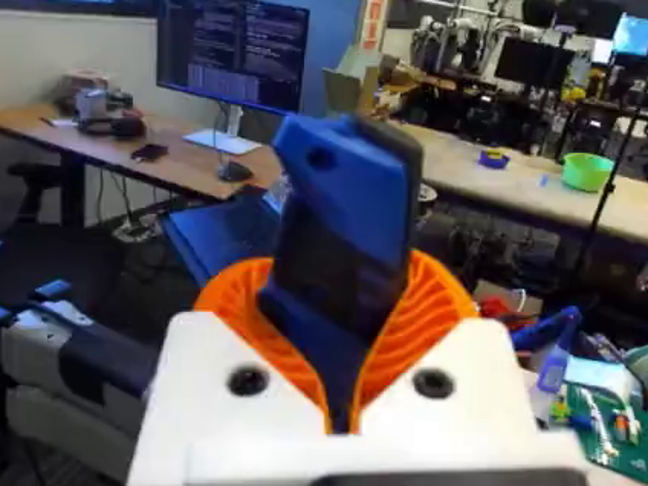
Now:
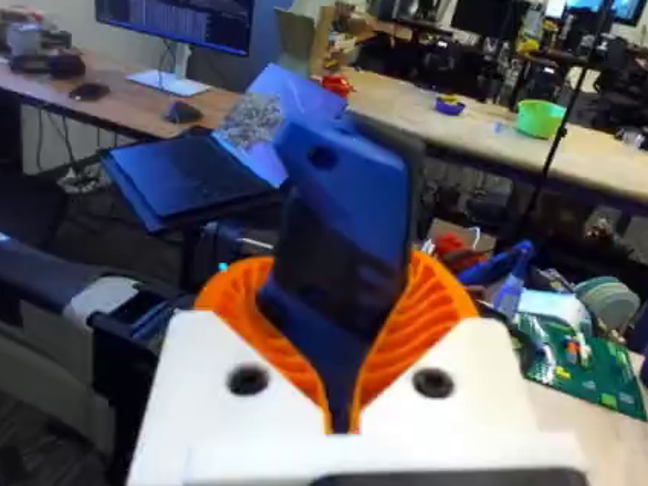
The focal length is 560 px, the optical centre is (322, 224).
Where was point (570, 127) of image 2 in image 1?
[619, 180]
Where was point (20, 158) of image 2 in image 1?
[82, 212]
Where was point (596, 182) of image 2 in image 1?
[647, 236]
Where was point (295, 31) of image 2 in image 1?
[342, 91]
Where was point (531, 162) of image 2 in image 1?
[578, 216]
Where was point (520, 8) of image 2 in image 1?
[565, 56]
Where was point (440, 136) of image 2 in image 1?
[484, 188]
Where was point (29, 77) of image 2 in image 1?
[95, 138]
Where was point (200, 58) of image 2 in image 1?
[252, 118]
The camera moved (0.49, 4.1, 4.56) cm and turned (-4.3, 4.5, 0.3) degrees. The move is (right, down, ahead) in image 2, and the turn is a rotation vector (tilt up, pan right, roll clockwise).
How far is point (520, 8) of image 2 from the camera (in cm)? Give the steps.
In image 1: (565, 56)
Lens distortion: small
With the camera's turn undone = (565, 56) rotated by (4.3, -4.5, -0.3) degrees = (519, 14)
Shift in y = 14 - 8 = 6 px, too small to triangulate
Estimated depth ~ 501.2 cm
